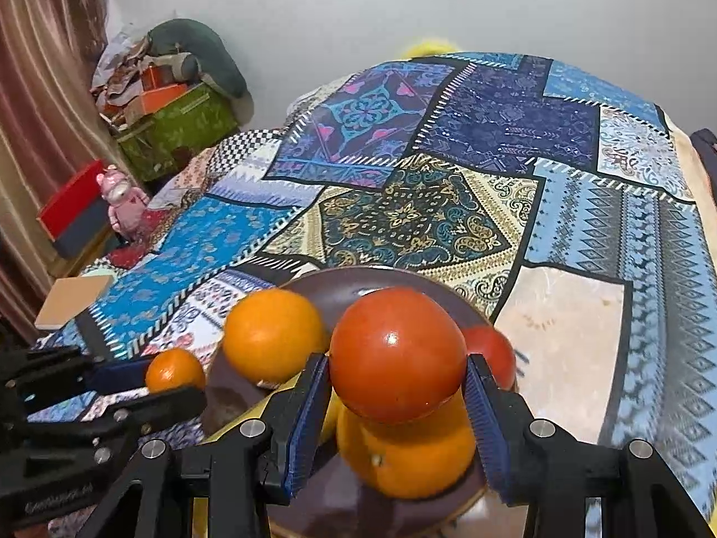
### If the hand sits mid-frame, which side of it, right or left, has more room to spare because of the pink toy?
A: right B: left
A: right

### In a left-right flipped copy of this picture, which side would the red tomato at pixel (396, 347) be on relative to the pink toy, right or left?
A: right B: left
B: left

### Switching sharp focus from the pink toy to the red tomato at pixel (396, 347), should the focus distance move nearer or farther?
A: farther B: nearer
B: nearer

### Which way does the small orange at pixel (176, 367) travel if it's shoved inward, toward the photo's middle, left or right?
A: right B: left
A: right

### If the red tomato at pixel (396, 347) is tapped gently on its left side as the camera sees it, so it shifts a bit, are the small orange at pixel (176, 367) and the red tomato at pixel (396, 347) closer together or further apart afterwards?
A: closer together B: further apart
B: further apart

### Which would a lidar pulse from the camera bounce back from later: the small orange at pixel (176, 367) or the red tomato at pixel (396, 347)?
A: the small orange B: the red tomato
A: the small orange

